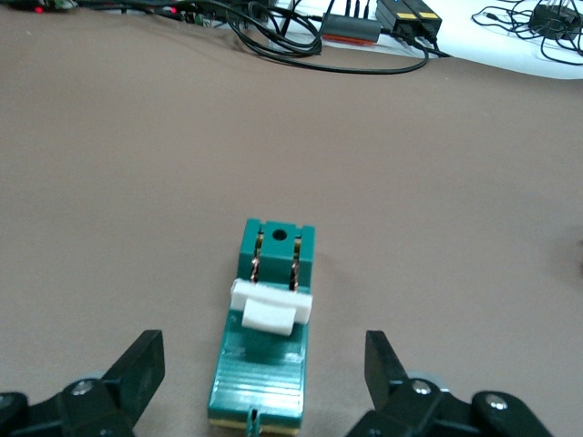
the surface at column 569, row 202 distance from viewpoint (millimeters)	320
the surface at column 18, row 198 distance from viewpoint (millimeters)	265
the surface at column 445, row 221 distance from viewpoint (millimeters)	288
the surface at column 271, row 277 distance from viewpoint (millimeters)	195
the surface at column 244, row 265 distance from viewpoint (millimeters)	193
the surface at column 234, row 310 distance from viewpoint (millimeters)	184
